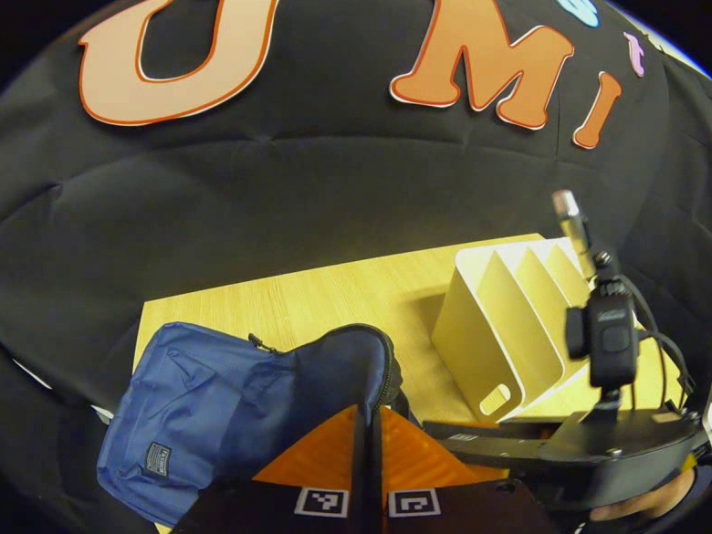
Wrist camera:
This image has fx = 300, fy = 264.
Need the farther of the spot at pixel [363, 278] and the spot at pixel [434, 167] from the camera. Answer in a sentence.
I'd go with the spot at pixel [363, 278].
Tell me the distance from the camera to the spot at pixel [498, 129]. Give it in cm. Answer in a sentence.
I'd say 44.9 cm.
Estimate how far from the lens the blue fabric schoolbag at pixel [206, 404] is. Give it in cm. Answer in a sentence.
I'd estimate 29.2 cm.
